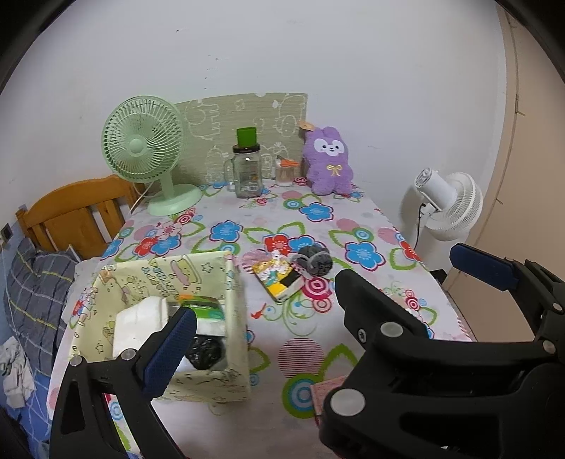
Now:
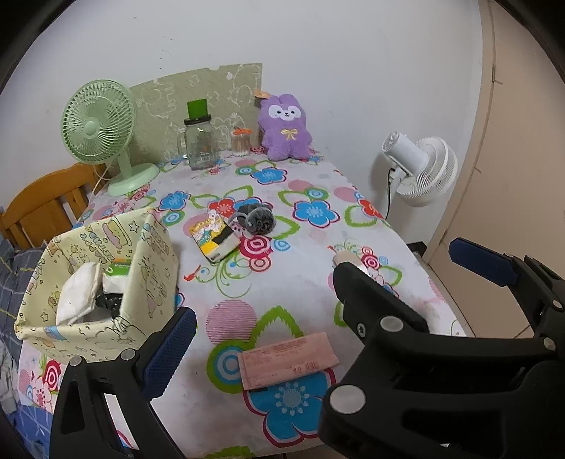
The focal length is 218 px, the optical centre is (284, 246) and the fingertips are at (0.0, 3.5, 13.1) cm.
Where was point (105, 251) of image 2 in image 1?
[169, 285]
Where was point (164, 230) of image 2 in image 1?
[238, 273]
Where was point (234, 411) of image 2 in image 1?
[307, 433]
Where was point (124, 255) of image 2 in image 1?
[190, 291]
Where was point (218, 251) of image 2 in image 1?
[285, 293]
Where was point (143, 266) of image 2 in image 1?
[236, 316]
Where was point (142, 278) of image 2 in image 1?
[238, 328]
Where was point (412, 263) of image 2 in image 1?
[445, 304]
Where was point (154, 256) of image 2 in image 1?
[239, 303]
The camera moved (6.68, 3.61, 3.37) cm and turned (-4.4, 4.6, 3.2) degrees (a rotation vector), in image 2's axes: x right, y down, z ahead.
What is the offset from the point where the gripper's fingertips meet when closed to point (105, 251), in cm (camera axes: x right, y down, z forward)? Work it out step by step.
In image 1: (169, 285)
Lens distortion: too large to triangulate
Depth by eye ≈ 21.6 cm
Right of the camera ≈ -23.9 cm
Down from the camera ≈ 0.6 cm
From the fingertips = (right, down, depth) - fingertips = (-23.9, 0.6, 21.6) - (0.0, 3.5, 13.1) = (-23.9, -2.9, 8.5) cm
Would the fingertips close on that exact spot? no
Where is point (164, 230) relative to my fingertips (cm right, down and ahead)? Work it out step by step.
In image 1: (238, 273)
Lens distortion: too large to triangulate
Depth by eye ≈ 23.4 cm
Right of the camera ≈ -14.6 cm
Down from the camera ≈ -2.0 cm
From the fingertips = (right, down, depth) - fingertips = (-14.6, -2.0, 23.4) - (0.0, 3.5, 13.1) = (-14.6, -5.5, 10.3) cm
Would the fingertips close on that exact spot? no
